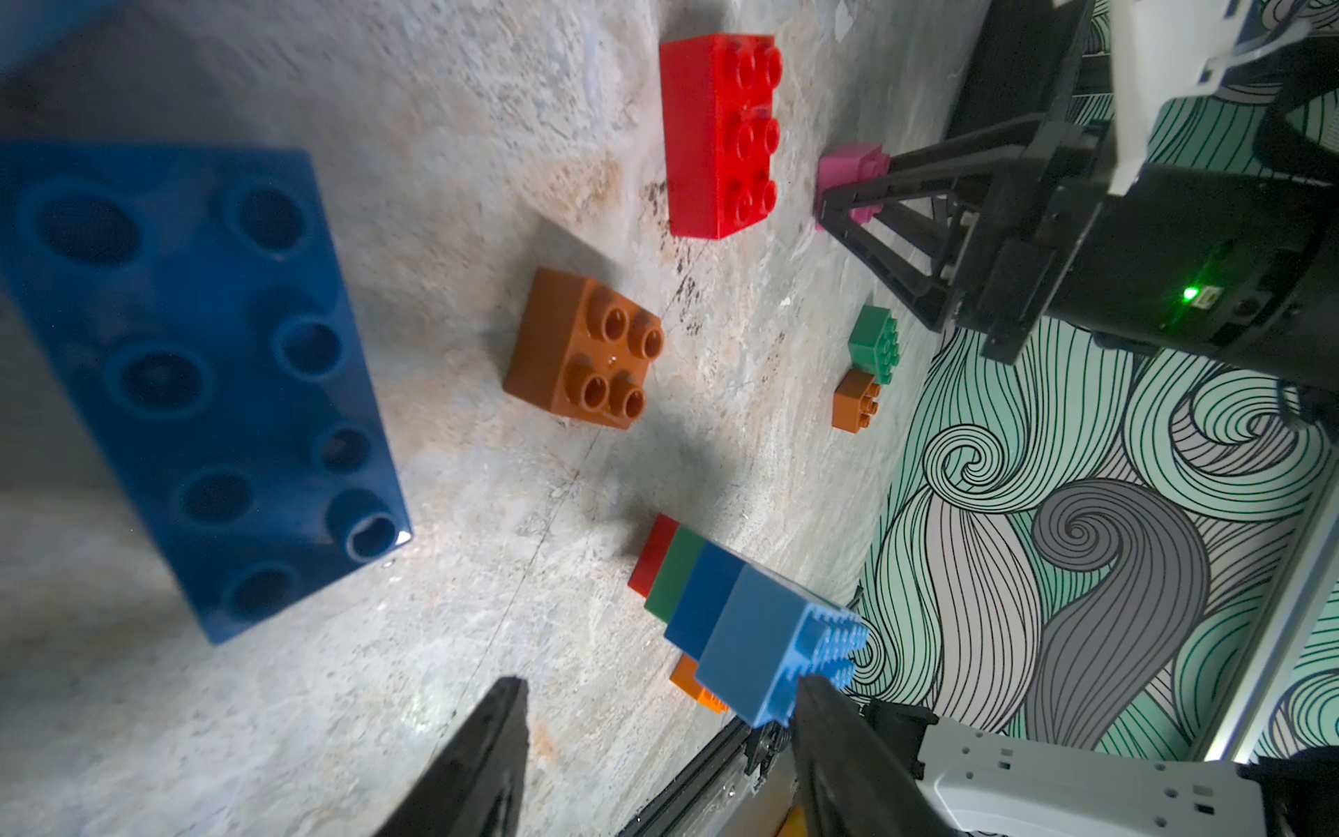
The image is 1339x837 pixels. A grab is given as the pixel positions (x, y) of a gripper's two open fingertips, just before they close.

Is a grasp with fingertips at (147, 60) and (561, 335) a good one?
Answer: No

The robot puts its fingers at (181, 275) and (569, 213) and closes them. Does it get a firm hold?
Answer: No

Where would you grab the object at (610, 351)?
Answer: [[449, 272], [651, 389]]

